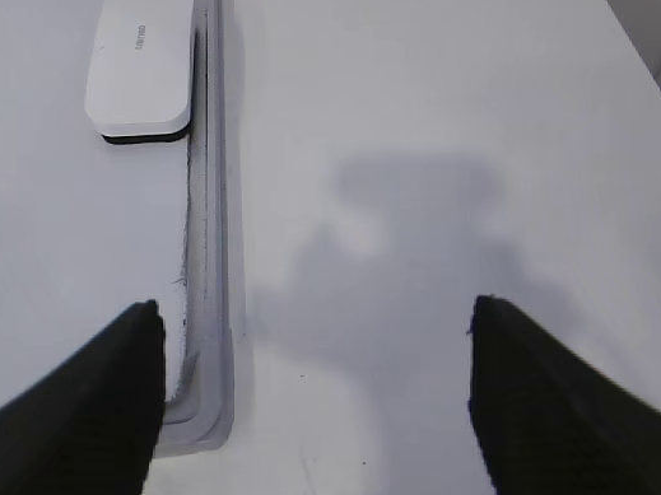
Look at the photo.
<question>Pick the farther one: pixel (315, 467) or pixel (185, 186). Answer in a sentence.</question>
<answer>For pixel (315, 467) versus pixel (185, 186), the deeper object is pixel (185, 186).</answer>
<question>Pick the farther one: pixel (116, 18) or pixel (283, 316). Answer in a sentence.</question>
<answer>For pixel (116, 18) versus pixel (283, 316), the deeper object is pixel (116, 18).</answer>
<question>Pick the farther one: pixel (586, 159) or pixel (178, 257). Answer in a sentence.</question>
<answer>For pixel (586, 159) versus pixel (178, 257), the deeper object is pixel (586, 159).</answer>
